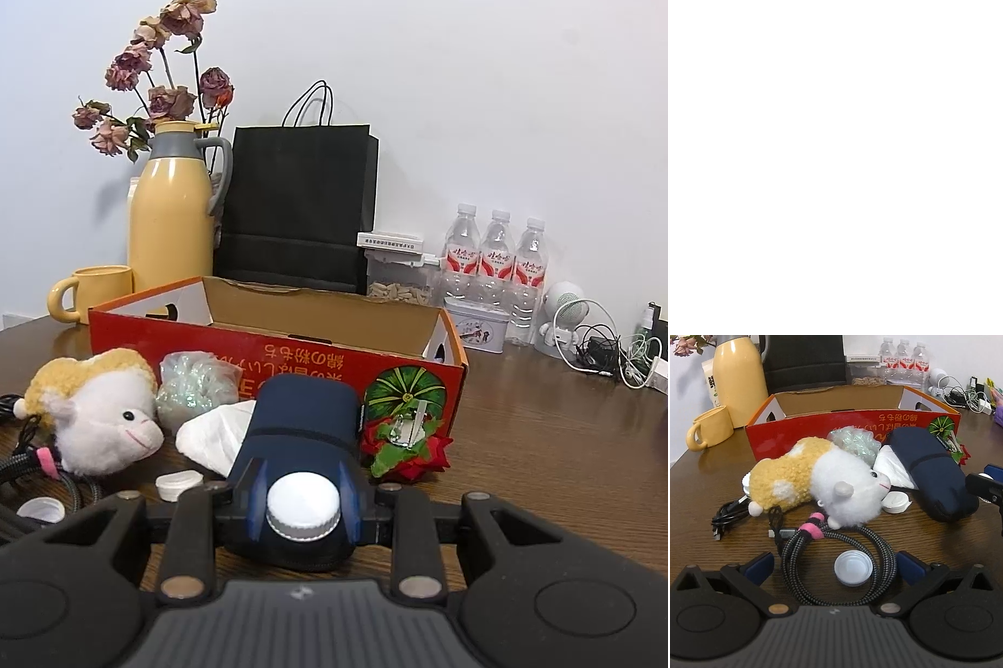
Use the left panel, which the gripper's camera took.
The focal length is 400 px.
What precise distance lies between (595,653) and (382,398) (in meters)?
0.256

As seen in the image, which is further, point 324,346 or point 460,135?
point 460,135

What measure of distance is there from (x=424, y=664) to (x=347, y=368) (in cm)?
25.1

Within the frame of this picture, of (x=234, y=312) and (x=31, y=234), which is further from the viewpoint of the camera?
(x=31, y=234)

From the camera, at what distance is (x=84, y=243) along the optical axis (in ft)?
2.985

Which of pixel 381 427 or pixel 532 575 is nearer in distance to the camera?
pixel 532 575

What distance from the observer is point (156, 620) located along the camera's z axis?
1.63 inches

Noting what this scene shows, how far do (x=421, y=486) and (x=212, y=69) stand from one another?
0.671m

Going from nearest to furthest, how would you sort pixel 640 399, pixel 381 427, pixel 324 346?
pixel 381 427 < pixel 324 346 < pixel 640 399

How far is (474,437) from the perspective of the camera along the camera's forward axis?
326mm

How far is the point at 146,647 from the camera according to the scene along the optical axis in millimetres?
35

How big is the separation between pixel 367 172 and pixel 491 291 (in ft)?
0.932

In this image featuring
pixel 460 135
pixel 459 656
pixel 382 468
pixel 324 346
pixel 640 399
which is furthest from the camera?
pixel 460 135

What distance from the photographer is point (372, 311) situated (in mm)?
501

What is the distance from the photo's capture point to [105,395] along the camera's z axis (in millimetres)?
196

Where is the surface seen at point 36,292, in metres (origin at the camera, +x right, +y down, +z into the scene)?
(-0.910, -0.155, 1.000)

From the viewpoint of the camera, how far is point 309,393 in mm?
256

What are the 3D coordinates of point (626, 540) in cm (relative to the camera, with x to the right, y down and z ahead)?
(20.4, 13.2, 19.5)

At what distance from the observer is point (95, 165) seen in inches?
33.44

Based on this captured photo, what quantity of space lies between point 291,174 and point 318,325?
0.290 m

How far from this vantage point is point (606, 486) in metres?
0.259

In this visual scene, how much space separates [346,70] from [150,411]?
732 mm

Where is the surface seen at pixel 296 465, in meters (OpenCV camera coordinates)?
(-0.018, 0.066, 0.196)
